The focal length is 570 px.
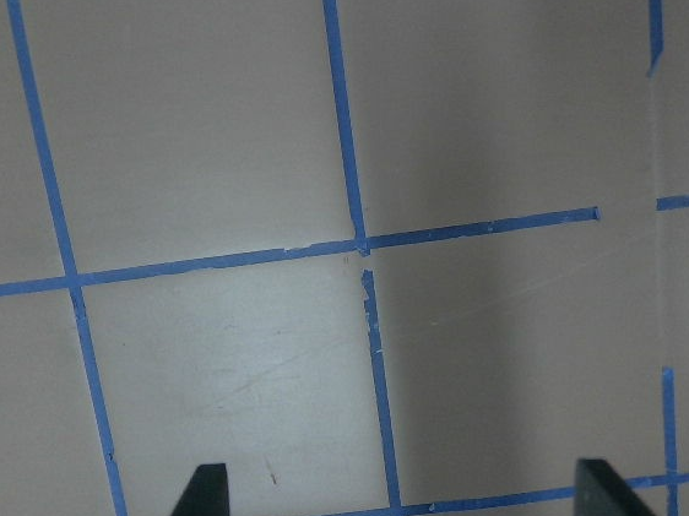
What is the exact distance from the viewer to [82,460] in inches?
19.47

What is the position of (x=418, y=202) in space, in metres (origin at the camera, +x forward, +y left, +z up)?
(0.454, -0.059, 0.044)

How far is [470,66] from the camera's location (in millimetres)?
438

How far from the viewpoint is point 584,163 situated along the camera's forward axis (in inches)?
17.53

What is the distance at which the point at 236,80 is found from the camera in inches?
17.50

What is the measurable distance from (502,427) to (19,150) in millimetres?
455

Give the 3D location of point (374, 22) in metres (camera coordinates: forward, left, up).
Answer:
(0.435, -0.023, 0.179)

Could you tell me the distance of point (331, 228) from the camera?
459 mm

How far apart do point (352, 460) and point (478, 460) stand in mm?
109

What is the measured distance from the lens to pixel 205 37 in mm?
440

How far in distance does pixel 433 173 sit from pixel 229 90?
0.171 metres

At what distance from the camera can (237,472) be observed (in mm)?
492

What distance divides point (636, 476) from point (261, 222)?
38.6cm

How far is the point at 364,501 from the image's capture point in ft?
1.616

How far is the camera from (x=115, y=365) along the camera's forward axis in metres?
0.481

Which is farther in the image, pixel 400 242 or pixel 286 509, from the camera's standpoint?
pixel 286 509

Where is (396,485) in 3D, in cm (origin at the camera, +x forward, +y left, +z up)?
(49.0, -4.5, -19.8)

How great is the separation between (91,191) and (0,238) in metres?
0.086

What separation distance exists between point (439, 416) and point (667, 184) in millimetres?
262

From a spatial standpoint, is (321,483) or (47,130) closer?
(47,130)
